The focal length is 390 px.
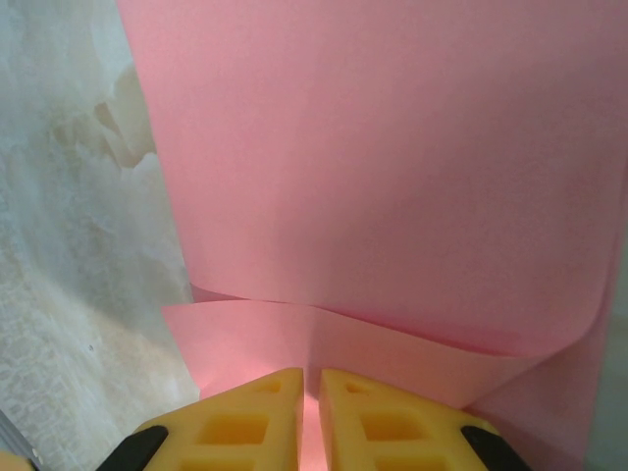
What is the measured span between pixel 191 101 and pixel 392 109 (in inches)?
2.06

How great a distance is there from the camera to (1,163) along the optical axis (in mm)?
188

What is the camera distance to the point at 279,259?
8.8 centimetres

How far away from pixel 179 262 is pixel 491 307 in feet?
0.28

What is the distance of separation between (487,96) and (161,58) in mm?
78

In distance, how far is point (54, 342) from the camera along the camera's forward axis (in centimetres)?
21.8

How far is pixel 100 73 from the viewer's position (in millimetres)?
113

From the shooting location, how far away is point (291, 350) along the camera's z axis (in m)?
0.10

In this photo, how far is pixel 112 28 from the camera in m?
0.10

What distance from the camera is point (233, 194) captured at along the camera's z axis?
92 millimetres

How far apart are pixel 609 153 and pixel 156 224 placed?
0.11 meters

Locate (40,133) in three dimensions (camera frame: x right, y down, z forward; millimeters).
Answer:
(-108, -42, 150)

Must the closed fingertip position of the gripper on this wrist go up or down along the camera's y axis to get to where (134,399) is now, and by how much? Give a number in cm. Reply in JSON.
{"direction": "down", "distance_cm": 3.5}

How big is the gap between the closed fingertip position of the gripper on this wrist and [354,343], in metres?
0.02

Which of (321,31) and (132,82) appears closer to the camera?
(321,31)

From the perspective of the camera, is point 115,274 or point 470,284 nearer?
point 470,284

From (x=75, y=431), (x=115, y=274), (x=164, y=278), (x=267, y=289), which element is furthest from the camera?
(x=75, y=431)

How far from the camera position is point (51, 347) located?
22.4cm

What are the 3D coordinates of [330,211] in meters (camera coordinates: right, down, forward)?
(0.003, -0.006, 0.076)

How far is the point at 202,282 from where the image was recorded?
4.33 inches

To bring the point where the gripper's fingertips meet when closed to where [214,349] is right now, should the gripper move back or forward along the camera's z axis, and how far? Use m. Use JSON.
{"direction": "forward", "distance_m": 0.023}

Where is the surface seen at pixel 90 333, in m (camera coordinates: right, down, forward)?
(-0.104, 0.044, 0.178)

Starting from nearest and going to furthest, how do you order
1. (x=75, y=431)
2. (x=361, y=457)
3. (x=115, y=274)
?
(x=361, y=457)
(x=115, y=274)
(x=75, y=431)

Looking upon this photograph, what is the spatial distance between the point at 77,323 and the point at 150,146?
0.12 metres

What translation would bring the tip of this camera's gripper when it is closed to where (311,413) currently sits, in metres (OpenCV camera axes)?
(-0.001, 0.009, 0.004)

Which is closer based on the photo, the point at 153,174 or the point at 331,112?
the point at 331,112
